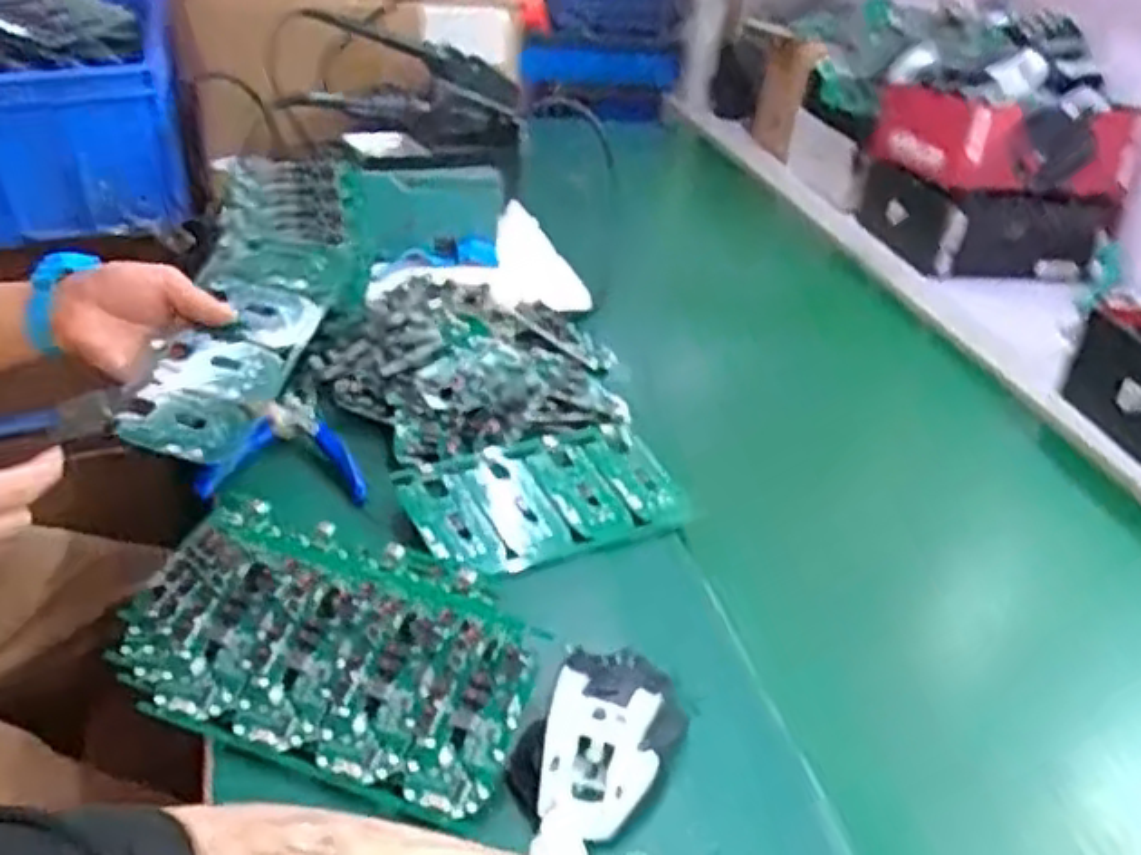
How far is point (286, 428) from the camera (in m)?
0.764
